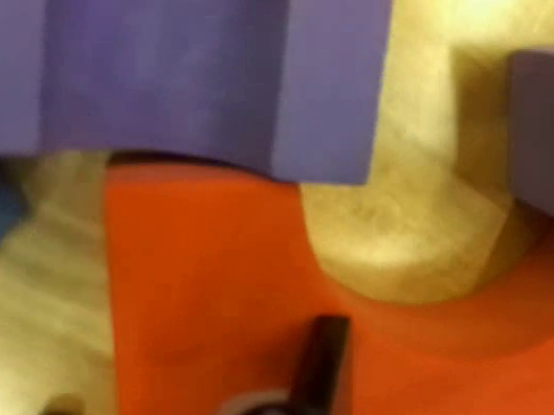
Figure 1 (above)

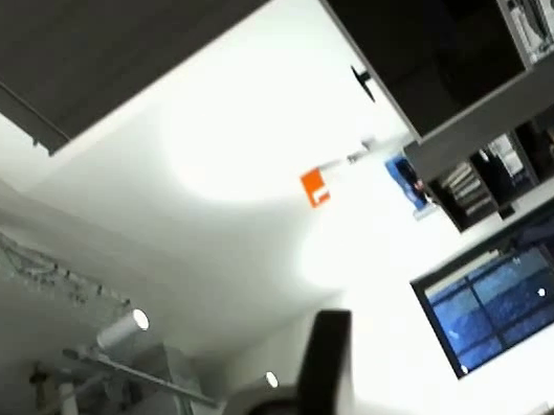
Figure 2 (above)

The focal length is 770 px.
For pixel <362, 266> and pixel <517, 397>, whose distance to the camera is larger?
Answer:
I'd go with pixel <362, 266>.
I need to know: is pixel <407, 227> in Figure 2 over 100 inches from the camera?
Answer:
Yep
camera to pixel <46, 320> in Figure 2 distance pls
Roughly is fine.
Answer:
It's 177 inches away.
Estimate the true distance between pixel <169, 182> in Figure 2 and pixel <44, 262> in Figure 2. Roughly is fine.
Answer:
I get 31 inches.
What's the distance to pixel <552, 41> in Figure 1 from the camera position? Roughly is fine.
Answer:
Maybe 7 inches.
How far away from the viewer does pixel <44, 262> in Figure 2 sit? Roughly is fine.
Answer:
Its depth is about 173 inches.
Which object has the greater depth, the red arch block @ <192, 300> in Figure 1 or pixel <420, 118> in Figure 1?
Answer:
Farther: pixel <420, 118> in Figure 1
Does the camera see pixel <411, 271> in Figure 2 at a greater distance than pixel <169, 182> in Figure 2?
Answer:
Yep
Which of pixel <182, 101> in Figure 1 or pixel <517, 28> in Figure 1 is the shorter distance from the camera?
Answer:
Going with pixel <182, 101> in Figure 1.
